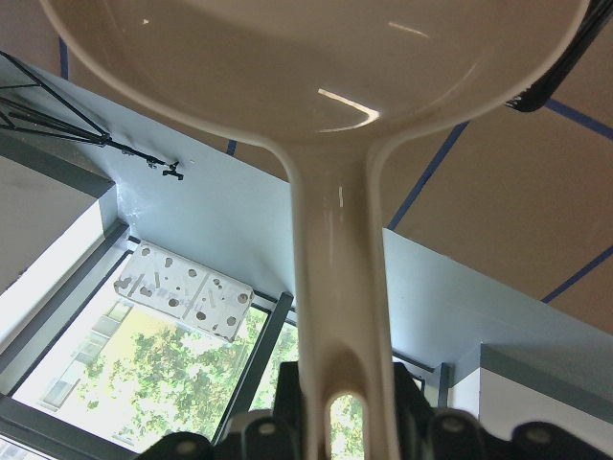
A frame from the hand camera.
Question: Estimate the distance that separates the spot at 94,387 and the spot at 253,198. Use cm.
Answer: They're about 105.2 cm apart.

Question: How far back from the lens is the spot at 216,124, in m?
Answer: Looks like 0.162 m.

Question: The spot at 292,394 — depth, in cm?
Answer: I'd say 13.3 cm.

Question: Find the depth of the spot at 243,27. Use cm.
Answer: Estimated at 19.5 cm.

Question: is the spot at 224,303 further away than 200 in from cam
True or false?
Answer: false

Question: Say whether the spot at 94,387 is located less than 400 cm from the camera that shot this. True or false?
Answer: true

